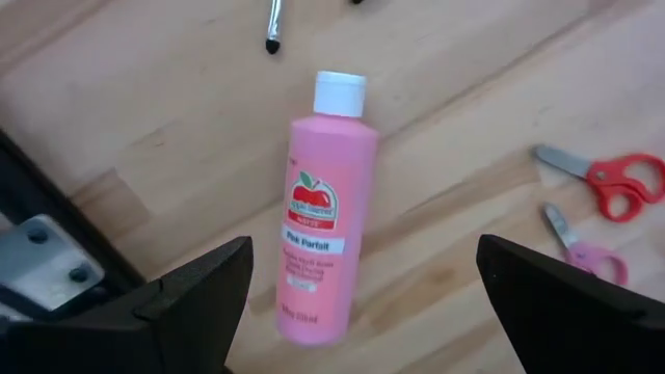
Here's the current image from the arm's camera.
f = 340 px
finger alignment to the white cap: 0.8 cm left, 4.5 cm up
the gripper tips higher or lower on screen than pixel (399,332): higher
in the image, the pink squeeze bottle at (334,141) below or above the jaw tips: above
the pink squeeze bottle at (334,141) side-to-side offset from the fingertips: 1.1 cm left
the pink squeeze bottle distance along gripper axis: 7.9 cm
